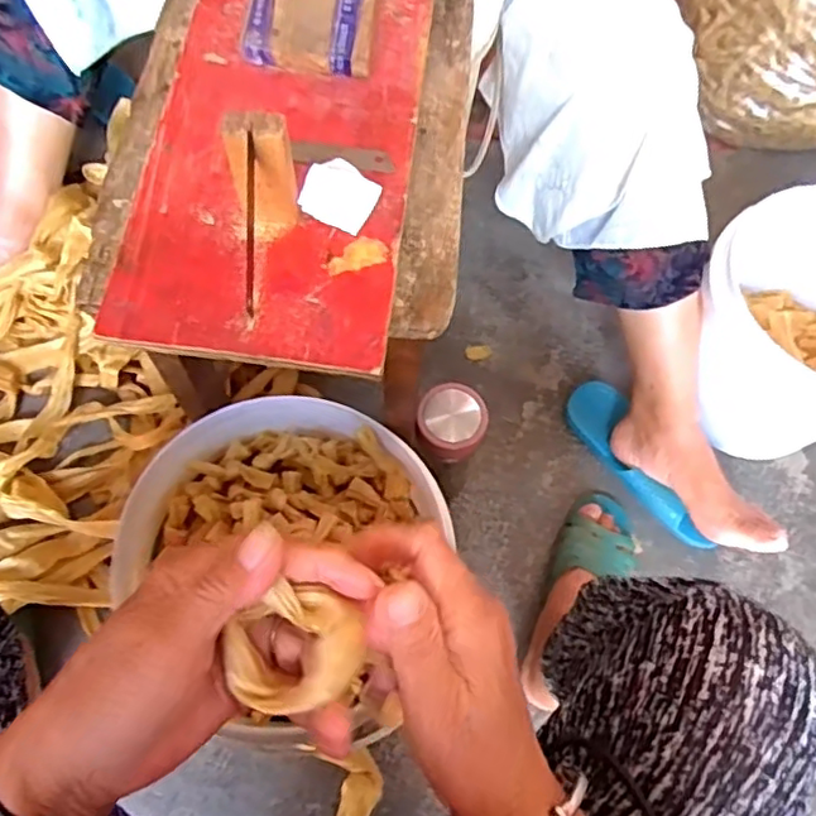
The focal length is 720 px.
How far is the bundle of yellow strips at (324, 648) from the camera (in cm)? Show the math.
Opposite edges: (221, 648), (368, 648)
Physical size ≈ 5.6 cm
Apparent size = 368 - 221 = 147 px
Depth = focal length * physical size / apparent size = 720 * 5.6 / 147 = 27.4 cm
